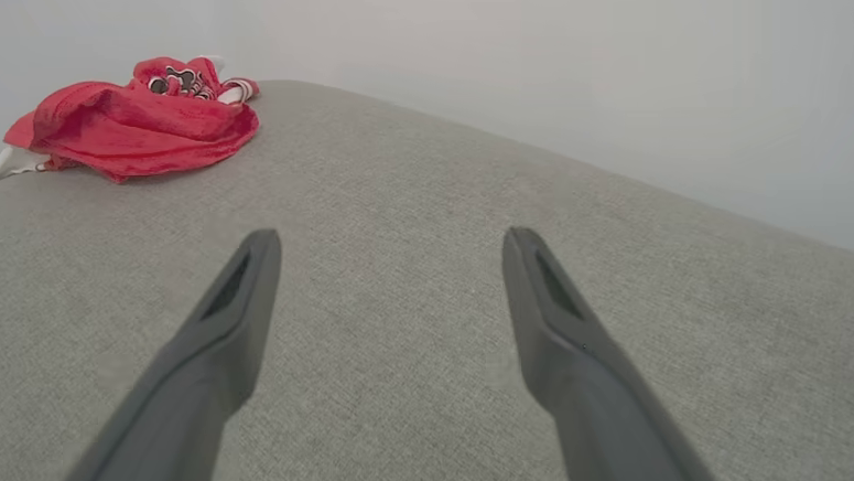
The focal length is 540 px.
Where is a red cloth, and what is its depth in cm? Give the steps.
Position in the image: (152, 127)
Edge pixels: (9, 144), (226, 103)
Apparent size = √((226 - 9)² + (144 - 103)²) = 221 px
Physical size ≈ 18.1 cm
Depth = focal length × physical size / apparent size = 540 × 18.1 / 221 = 44.2 cm
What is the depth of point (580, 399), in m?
0.075
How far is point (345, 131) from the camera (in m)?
0.496
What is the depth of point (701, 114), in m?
0.511
